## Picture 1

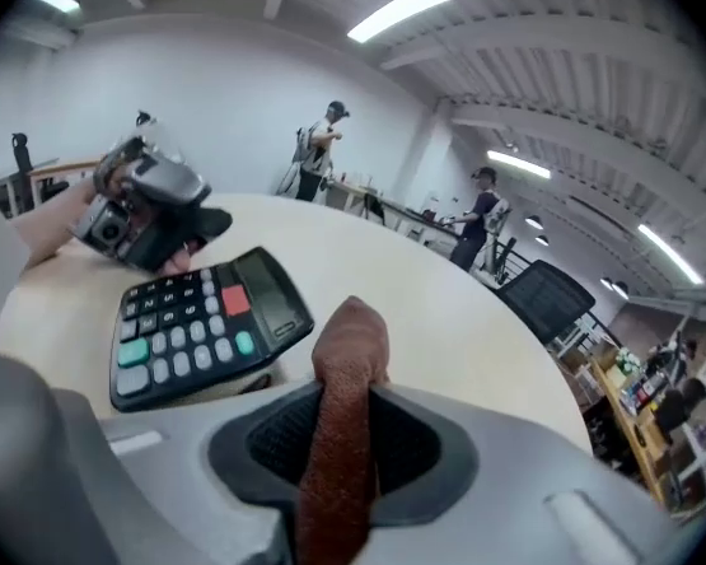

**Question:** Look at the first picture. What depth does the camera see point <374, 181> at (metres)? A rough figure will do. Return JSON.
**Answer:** {"answer_m": 3.3}

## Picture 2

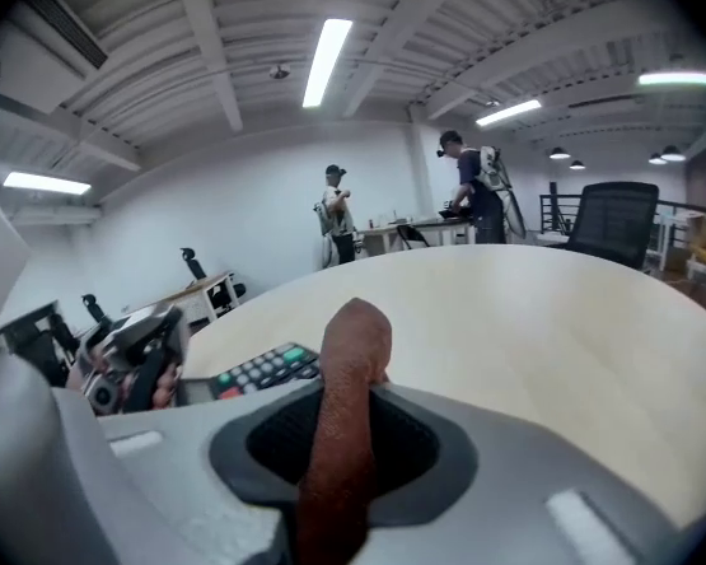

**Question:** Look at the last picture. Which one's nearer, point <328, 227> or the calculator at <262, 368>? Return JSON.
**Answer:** {"answer": "calculator at <262, 368>"}

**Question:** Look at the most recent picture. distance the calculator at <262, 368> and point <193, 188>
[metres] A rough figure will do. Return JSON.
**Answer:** {"answer_m": 3.6}

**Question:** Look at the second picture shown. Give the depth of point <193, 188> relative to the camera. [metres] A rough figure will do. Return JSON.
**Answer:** {"answer_m": 2.3}

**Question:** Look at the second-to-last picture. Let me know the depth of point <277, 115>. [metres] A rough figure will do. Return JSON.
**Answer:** {"answer_m": 2.1}

